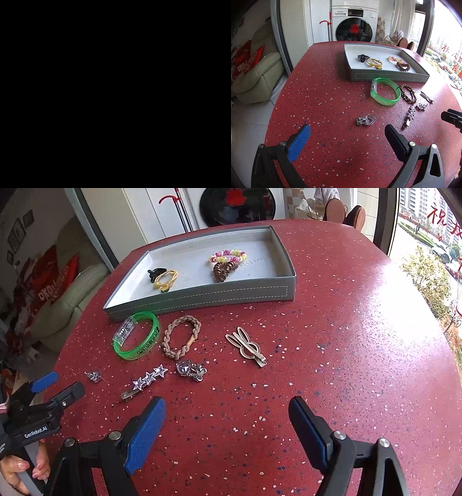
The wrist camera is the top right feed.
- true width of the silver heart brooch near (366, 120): 1.6 cm
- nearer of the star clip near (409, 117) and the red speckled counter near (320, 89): The star clip
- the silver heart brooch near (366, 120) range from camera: 14.3 cm
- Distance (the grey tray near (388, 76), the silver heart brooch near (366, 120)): 13.1 cm
